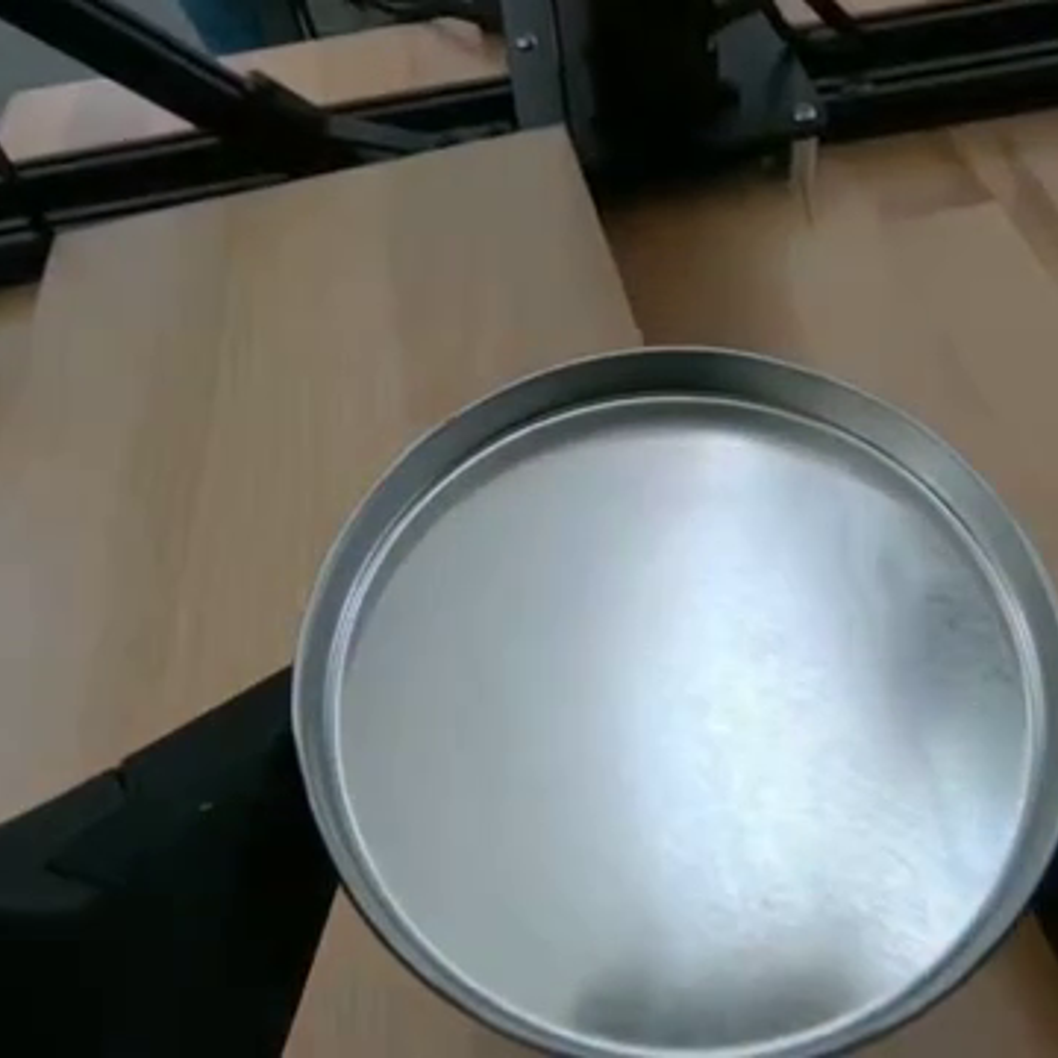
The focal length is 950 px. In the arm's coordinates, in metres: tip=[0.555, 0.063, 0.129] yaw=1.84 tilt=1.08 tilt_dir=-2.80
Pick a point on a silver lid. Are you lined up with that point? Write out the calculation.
Silver lid: pixel (692, 677)
Going straight down, the gripper lands at: (690, 684)
Error right in the picture ~ 0.000 m
Error up in the picture ~ -0.010 m
Picture right, in the arm's axes = (cos(yaw), sin(yaw)) = (cos(1.84), sin(1.84)) = (-0.266, 0.964)
Picture up, in the arm's axes = (-sin(yaw), cos(yaw)) = (-0.964, -0.266)
Move = error right * picture right + error up * picture up = 0.000 * (-0.266, 0.964) + (-0.010) * (-0.964, -0.266) = (0.010, 0.003) m
Goal = tip + move = (0.555, 0.063) + (0.010, 0.003) = (0.565, 0.066) m
Distance to move = sqrt(0.010**2 + 0.003**2) = 0.010 m
Lined up (within 0.02 m)? 0.010 < 0.02, so yes
